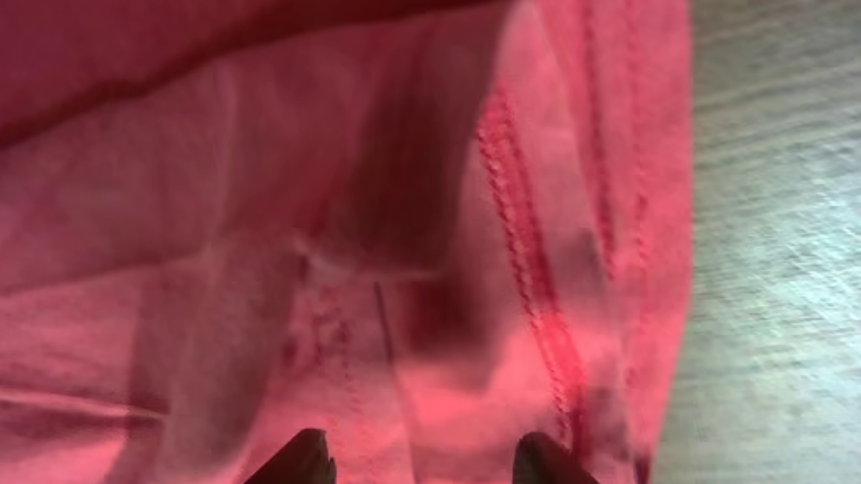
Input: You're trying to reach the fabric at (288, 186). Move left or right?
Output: Confirmed: left.
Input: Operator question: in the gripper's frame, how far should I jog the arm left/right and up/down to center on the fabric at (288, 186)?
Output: The gripper should go 2.5 cm to the left and 4.1 cm up.
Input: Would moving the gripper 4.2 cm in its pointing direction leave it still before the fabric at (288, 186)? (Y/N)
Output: N
